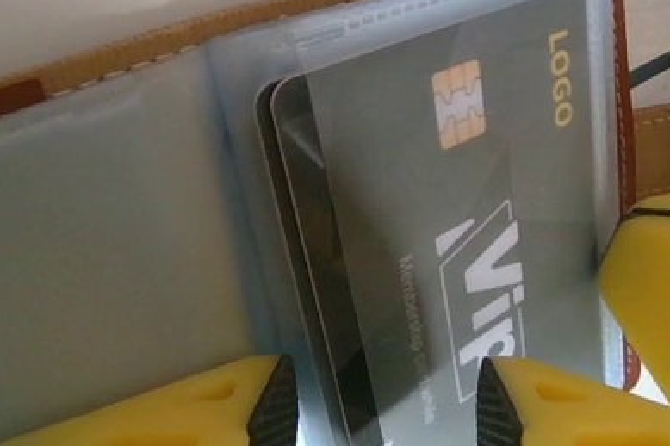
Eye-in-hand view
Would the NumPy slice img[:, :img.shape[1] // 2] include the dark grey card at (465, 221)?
No.
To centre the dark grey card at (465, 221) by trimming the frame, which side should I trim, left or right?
Left.
